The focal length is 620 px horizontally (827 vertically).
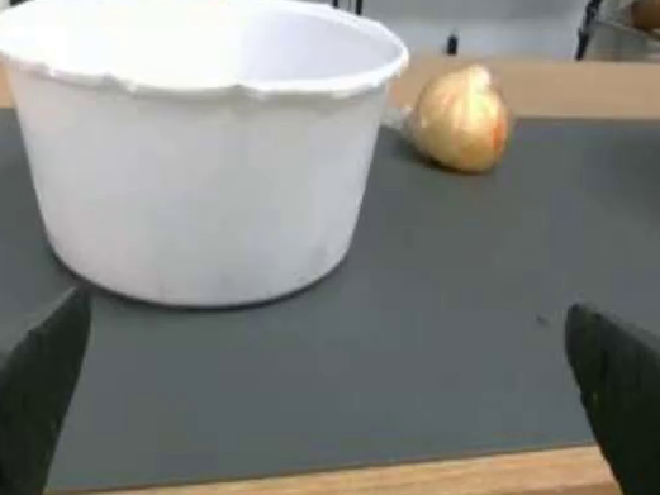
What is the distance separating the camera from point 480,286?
0.384m

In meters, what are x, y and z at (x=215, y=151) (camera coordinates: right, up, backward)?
(-0.055, 0.034, -0.294)

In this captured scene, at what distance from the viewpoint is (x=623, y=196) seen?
0.526 m

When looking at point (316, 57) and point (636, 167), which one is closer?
point (316, 57)

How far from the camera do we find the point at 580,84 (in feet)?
2.755

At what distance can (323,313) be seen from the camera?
1.124 ft

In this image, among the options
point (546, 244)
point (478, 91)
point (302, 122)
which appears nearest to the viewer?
point (302, 122)

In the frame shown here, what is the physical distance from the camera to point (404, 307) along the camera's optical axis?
357 mm

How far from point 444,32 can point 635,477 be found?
10.968 ft

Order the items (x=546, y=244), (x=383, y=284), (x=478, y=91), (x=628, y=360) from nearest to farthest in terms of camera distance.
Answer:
1. (x=628, y=360)
2. (x=383, y=284)
3. (x=546, y=244)
4. (x=478, y=91)

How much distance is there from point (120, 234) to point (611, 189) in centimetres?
41.2

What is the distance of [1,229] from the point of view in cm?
37.5

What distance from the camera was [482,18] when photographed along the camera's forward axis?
3.331 metres

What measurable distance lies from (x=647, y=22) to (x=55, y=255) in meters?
2.097

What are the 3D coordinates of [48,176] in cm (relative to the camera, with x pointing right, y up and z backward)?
(-14.8, 2.8, -31.4)

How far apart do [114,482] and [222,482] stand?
43mm

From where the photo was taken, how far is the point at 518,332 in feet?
1.144

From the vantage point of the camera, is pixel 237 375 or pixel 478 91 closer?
pixel 237 375

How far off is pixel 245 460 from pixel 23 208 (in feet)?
0.796

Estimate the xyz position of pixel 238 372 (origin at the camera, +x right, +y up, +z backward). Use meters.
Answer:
(-0.045, -0.046, -0.295)

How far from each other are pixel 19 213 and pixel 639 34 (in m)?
2.085

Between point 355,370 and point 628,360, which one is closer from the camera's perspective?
point 628,360

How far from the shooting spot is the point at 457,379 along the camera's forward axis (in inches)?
12.19
